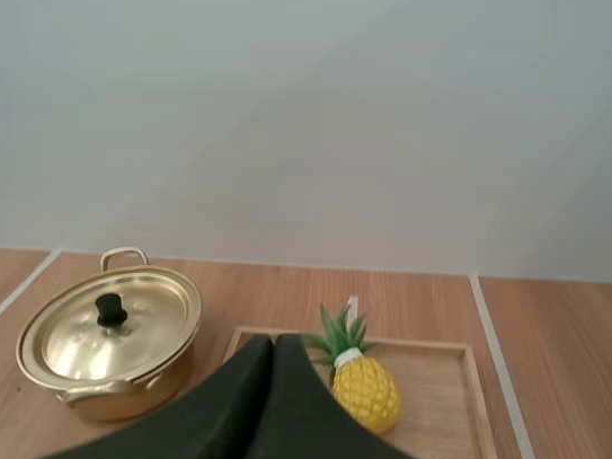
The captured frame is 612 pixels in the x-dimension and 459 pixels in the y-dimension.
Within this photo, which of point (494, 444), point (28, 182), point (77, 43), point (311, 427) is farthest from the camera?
point (28, 182)

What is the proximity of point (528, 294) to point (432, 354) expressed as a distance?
7.26 inches

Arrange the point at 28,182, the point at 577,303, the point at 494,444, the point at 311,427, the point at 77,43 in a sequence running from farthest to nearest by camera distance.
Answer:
the point at 28,182
the point at 577,303
the point at 77,43
the point at 494,444
the point at 311,427

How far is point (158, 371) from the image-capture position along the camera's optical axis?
1.280 ft

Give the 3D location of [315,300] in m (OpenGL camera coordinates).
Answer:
(0.012, -0.091, -0.563)

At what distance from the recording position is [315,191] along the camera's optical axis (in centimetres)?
55.3

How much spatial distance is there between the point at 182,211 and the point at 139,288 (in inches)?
5.67

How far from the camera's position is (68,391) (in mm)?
351

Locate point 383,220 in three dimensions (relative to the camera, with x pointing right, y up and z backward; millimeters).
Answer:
(101, 12, -564)

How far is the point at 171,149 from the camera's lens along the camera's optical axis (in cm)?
54.8

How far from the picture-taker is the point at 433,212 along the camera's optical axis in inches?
21.54

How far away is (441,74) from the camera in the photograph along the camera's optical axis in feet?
1.489

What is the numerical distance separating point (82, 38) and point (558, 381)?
0.624 metres

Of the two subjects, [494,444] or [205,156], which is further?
[205,156]

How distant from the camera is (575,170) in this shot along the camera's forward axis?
1.616 ft

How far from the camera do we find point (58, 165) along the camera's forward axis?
584 millimetres

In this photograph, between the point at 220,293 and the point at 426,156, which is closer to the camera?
the point at 426,156

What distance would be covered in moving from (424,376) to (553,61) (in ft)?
1.138

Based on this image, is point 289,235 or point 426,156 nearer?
point 426,156

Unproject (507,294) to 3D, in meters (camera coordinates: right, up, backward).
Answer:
(0.262, -0.085, -0.556)

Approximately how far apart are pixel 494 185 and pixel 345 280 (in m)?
0.225

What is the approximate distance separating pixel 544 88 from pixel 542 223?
0.567 ft

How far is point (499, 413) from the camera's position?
0.412 m
